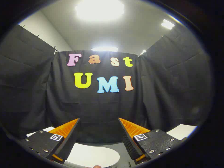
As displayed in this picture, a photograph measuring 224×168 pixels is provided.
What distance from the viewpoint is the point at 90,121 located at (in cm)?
101.4

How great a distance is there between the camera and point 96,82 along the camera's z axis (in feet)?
4.204

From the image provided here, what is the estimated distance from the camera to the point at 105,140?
950 millimetres

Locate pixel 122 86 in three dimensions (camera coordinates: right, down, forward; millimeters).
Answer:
(187, 43, 1330)

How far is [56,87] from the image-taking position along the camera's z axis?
1010mm

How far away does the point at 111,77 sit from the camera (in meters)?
1.358

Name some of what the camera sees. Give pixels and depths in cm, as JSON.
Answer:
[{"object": "white ceiling", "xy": [136, 35], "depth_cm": 234.0}]

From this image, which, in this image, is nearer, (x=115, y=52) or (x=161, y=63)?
(x=161, y=63)

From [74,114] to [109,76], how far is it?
955 mm

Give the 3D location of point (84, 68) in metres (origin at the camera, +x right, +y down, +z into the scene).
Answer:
(-0.518, -0.340, 1.340)

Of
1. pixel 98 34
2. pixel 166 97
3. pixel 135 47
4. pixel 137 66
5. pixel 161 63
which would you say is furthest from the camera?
pixel 135 47

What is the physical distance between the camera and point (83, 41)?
2.612 m

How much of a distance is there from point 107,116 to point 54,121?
896 millimetres

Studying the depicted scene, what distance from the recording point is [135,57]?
1691mm

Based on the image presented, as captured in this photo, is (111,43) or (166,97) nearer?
(166,97)

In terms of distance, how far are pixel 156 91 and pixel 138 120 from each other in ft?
2.049

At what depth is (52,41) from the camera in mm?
1391

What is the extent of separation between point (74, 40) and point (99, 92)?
2.852 m
